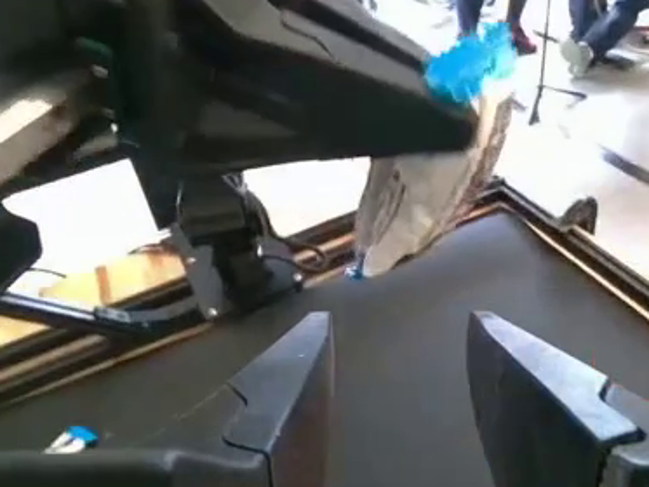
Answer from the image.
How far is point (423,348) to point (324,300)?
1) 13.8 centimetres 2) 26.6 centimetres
1
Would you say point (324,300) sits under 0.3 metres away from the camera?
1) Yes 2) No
2
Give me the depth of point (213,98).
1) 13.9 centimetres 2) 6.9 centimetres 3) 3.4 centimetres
1
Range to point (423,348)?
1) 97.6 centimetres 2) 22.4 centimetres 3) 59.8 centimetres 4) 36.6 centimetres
3
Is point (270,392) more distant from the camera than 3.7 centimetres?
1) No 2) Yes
2
